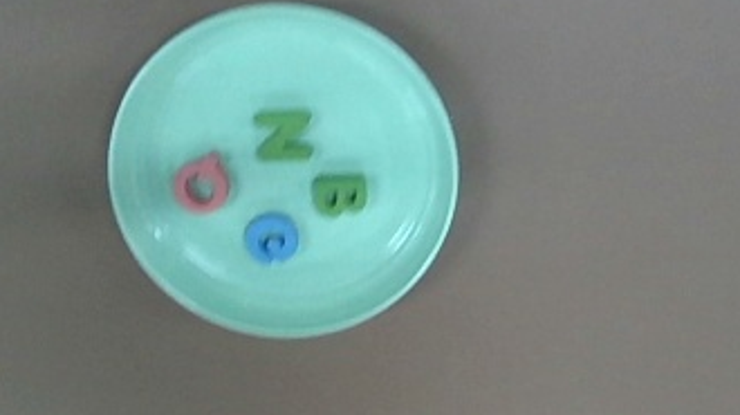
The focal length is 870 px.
[request] Judging by the image, how wide do you think the mint green plate is? Round it.
[reply] ~20 centimeters
[request] camera to the mint green plate distance pls
Round it.
[reply] ~51 centimeters
